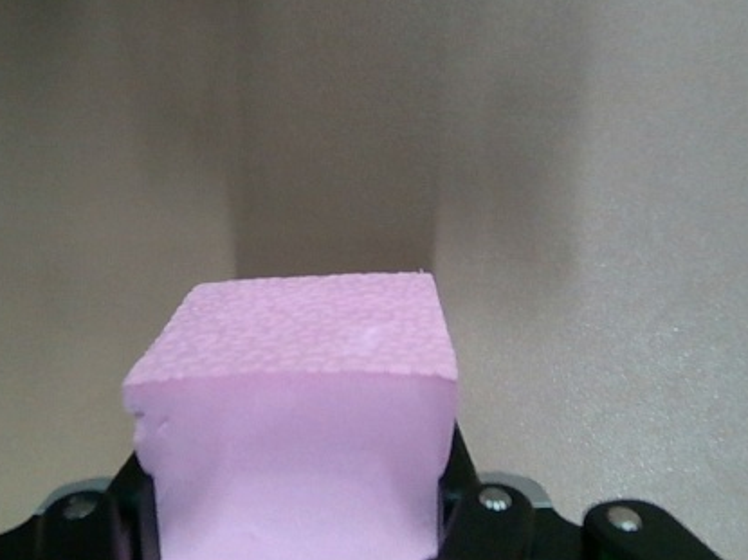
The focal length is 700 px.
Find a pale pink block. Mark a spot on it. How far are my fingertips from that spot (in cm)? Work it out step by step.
Where the fingertips would meet: at (308, 433), depth ≈ 16.4 cm
Pale pink block: at (291, 402), depth ≈ 12.7 cm
Forward = object depth − fingertip depth = 12.7 − 16.4 = -3.7 cm
Right of the fingertips ≈ -0.1 cm
Down from the fingertips ≈ -1.9 cm
Distance = √(forward² + right² + down²) = √((-3.7)² + (-0.1)² + (-1.9)²) = 4.2 cm
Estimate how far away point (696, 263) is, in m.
0.194
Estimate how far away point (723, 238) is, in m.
0.192
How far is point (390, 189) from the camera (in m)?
0.213
